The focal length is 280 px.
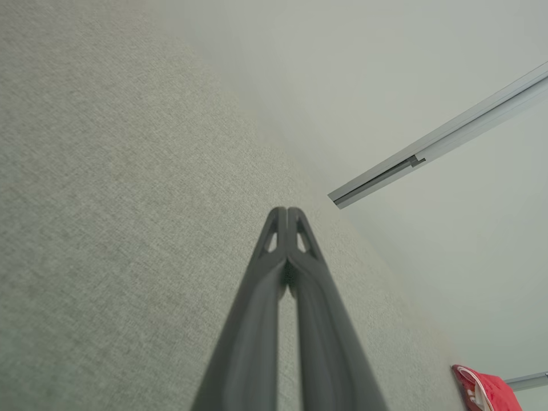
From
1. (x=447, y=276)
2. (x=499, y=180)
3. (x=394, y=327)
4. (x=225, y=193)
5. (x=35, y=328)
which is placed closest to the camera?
(x=35, y=328)

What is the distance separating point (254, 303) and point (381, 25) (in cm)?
65.7

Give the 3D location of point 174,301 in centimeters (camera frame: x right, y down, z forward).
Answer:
(-5.9, 5.8, 17.3)

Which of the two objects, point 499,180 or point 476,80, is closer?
point 476,80

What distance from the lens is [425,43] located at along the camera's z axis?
0.539 m

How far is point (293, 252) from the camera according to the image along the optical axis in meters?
0.080

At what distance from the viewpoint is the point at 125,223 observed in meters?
0.174

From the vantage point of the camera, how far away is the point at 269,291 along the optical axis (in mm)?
70

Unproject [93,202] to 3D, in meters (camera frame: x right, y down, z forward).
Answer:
(-0.104, -0.002, 0.167)

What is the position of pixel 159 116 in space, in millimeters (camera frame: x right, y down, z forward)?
(-98, -77, 243)

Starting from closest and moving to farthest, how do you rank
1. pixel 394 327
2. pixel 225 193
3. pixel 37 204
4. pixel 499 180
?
pixel 37 204 < pixel 225 193 < pixel 394 327 < pixel 499 180

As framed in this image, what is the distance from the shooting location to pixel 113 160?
19.0 centimetres

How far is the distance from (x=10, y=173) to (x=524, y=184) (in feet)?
2.972

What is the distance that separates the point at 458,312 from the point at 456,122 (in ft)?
2.195

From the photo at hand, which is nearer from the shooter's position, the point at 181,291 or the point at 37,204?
the point at 37,204

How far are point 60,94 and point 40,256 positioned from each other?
0.367 feet

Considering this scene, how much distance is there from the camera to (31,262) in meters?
0.134

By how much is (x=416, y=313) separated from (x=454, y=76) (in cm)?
49.3

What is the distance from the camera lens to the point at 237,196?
0.263 m

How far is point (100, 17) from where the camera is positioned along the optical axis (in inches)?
10.17

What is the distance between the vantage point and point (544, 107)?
544mm

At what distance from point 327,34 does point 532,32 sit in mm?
406

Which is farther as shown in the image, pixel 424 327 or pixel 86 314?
pixel 424 327
